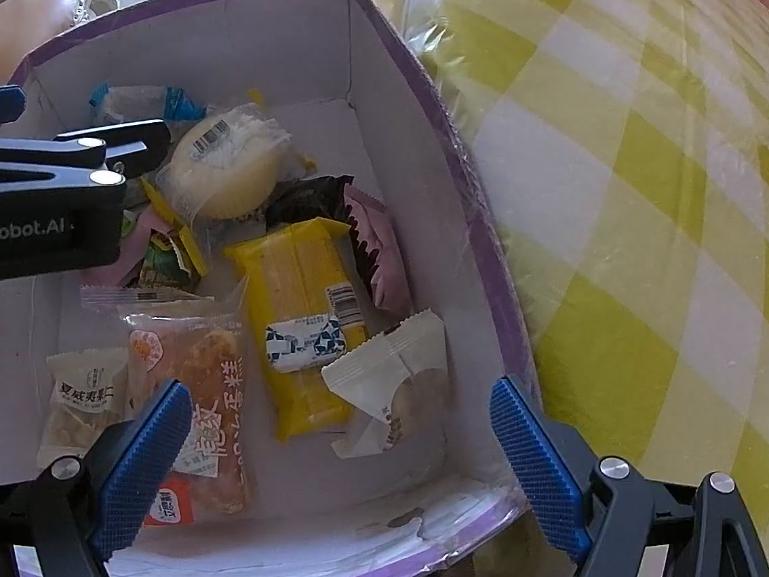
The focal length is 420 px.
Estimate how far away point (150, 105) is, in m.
0.239
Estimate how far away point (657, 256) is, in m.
0.138
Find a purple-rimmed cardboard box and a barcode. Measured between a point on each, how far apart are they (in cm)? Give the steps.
Purple-rimmed cardboard box: at (331, 529), depth ≈ 17.9 cm
Barcode: at (342, 296), depth ≈ 21.5 cm
Difference in the image plane ≈ 11.5 cm
Depth difference = 21.5 − 17.9 = 3.6 cm
Distance = √(difference in the image plane² + depth difference²) = √(11.5² + 3.6²) = 12.1 cm
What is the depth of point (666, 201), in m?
0.149
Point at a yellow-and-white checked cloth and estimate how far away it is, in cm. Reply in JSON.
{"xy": [688, 214], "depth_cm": 14.8}
